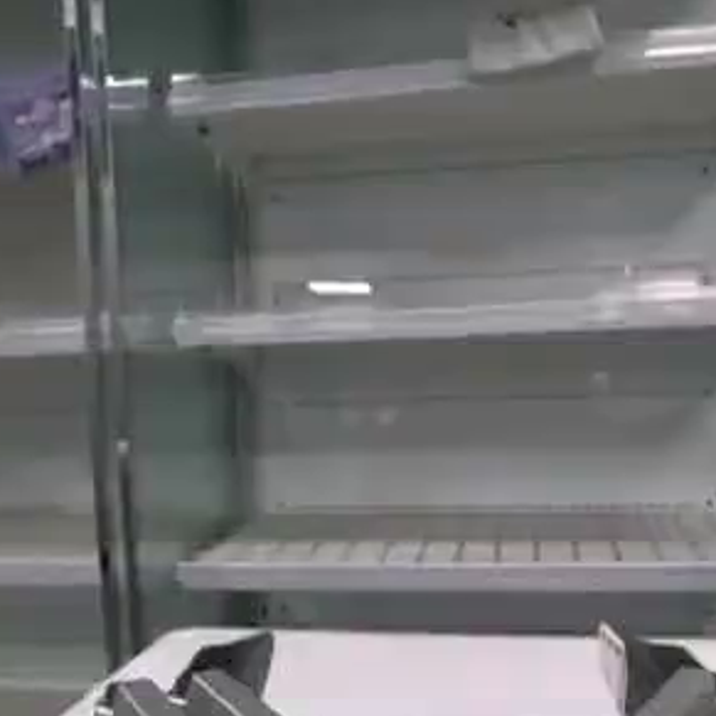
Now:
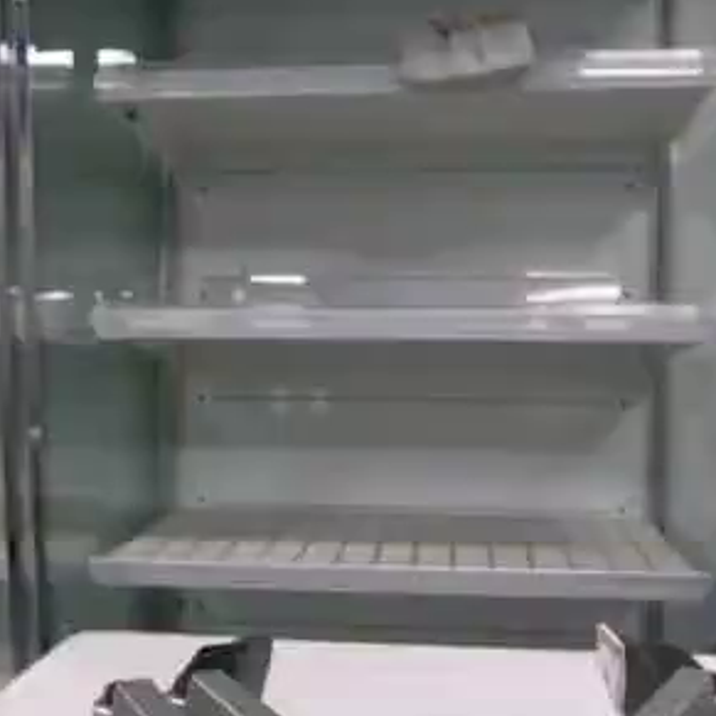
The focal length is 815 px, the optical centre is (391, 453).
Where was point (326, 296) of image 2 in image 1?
[396, 298]
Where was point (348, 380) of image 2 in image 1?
[423, 379]
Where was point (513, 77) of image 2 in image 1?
[583, 63]
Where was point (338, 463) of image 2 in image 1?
[416, 464]
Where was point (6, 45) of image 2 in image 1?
[86, 74]
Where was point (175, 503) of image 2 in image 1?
[258, 508]
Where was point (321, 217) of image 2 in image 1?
[390, 219]
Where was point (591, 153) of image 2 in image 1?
[664, 137]
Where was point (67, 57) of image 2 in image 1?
[143, 81]
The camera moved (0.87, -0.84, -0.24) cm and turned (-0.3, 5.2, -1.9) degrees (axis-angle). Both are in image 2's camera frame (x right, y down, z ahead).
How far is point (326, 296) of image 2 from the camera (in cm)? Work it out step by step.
In image 1: (396, 298)
Lens distortion: small
With the camera's turn undone = (396, 298) rotated by (0.3, -5.2, 1.9) degrees = (327, 292)
Shift in y = 292 − 296 = -4 px, too small to triangulate
Depth ≈ 152.9 cm
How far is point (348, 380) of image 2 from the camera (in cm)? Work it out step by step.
In image 1: (423, 379)
Lens distortion: small
With the camera's turn undone = (423, 379) rotated by (0.3, -5.2, 1.9) degrees = (352, 375)
Shift in y = 375 − 380 = -5 px, too small to triangulate
Depth ≈ 151.5 cm
